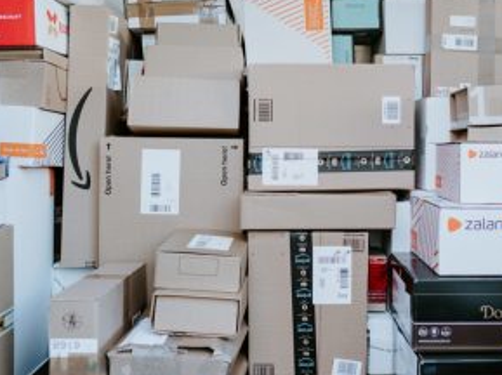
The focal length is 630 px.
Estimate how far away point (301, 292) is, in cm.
146.5
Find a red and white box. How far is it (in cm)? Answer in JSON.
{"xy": [2, 19], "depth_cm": 155.2}
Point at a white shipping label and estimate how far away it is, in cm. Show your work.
Pixel: (160, 181)
Opposite edges: (160, 150), (160, 212)
Size in the image = 212 - 150 = 62 px
True size ≈ 15.3 cm
Depth = focal length × true size / size in the image = 630 × 15.3 / 62 = 155.5 cm
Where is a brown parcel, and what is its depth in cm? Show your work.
Pixel: (89, 124)
Opposite edges: (75, 266), (99, 9)
Size in the image = √((99 - 75)² + (266 - 9)²) = 258 px
True size ≈ 67.9 cm
Depth = focal length × true size / size in the image = 630 × 67.9 / 258 = 165.8 cm
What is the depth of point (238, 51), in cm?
172.3
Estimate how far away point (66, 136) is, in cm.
163.7
